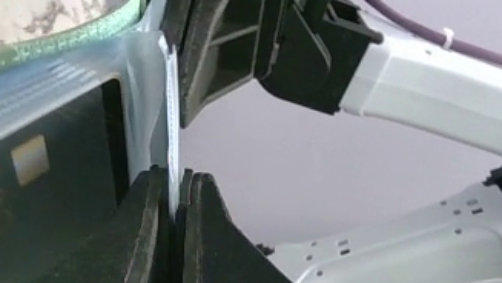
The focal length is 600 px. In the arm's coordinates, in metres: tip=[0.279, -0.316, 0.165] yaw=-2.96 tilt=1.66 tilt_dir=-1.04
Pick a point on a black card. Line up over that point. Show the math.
Black card: pixel (22, 202)
Going straight down, the gripper lands at: (103, 200)
Offset right in the image ~ -0.014 m
Offset up in the image ~ -0.013 m
Image right, in the arm's axes = (cos(yaw), sin(yaw)) = (cos(-2.96), sin(-2.96)) = (-0.984, -0.181)
Image up, in the arm's axes = (-sin(yaw), cos(yaw)) = (0.181, -0.984)
Move = offset right * image right + offset up * image up = -0.014 * (-0.984, -0.181) + (-0.013) * (0.181, -0.984) = (0.011, 0.015) m
Target = tip + move = (0.279, -0.316) + (0.011, 0.015) = (0.290, -0.301) m
Distance to move = sqrt(0.011**2 + 0.015**2) = 0.019 m
Lined up before moving (within 0.02 m)? 0.019 < 0.02, so yes
